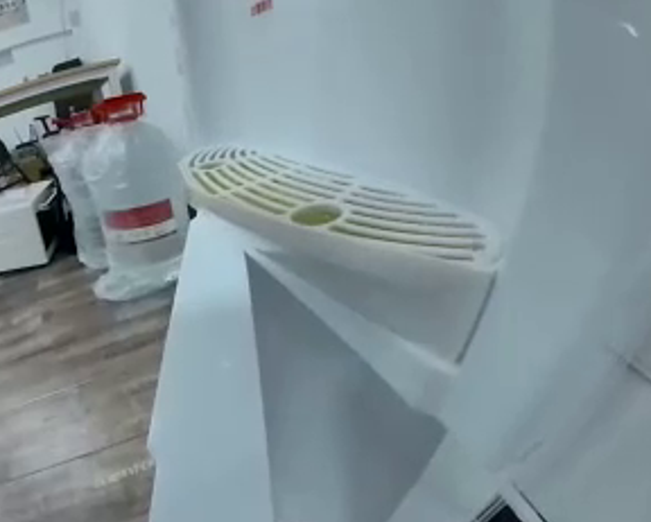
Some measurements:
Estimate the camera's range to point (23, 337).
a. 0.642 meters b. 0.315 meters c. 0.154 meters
a

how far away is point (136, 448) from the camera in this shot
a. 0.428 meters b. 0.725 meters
a

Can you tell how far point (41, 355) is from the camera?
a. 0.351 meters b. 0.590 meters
b

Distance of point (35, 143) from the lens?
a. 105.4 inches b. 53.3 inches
a

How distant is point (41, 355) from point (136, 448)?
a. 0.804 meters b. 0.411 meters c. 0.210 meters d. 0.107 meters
b

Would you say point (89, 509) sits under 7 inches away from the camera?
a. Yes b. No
b

